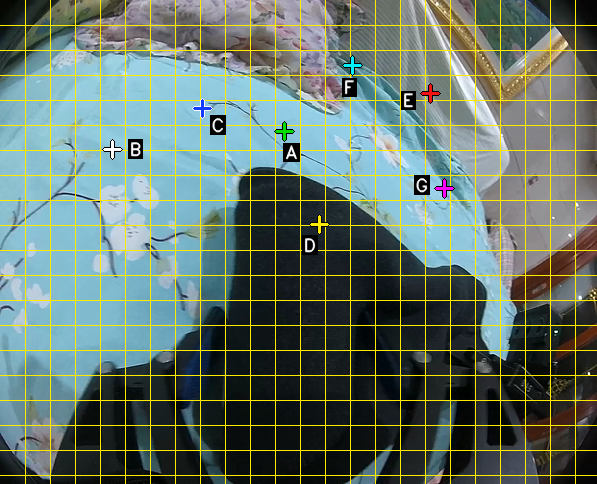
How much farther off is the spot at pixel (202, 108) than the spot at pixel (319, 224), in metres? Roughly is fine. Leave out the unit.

0.07

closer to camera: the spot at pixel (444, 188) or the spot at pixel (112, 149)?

spot at pixel (112, 149)

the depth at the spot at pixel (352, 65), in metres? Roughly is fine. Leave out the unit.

0.36

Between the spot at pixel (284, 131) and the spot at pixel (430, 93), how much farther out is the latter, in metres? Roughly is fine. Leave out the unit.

0.19

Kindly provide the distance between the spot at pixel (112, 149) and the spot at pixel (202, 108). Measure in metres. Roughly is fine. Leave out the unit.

0.10

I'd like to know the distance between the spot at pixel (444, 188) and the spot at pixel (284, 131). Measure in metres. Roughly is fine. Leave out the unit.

0.47

